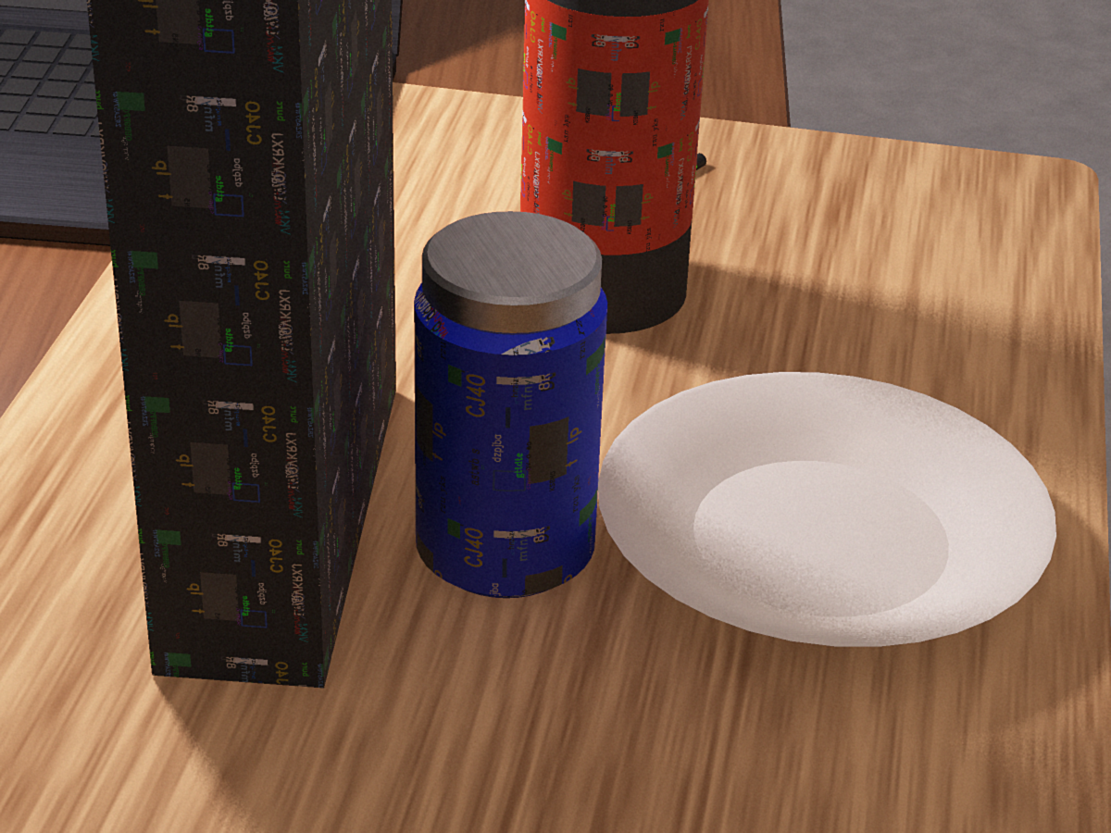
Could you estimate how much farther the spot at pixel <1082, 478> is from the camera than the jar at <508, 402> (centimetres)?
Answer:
13.1
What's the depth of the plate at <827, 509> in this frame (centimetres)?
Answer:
85.9
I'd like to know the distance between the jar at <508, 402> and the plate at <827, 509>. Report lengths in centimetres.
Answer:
16.4
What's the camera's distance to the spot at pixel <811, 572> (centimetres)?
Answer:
82.6
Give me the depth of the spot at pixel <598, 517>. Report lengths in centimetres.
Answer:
85.6
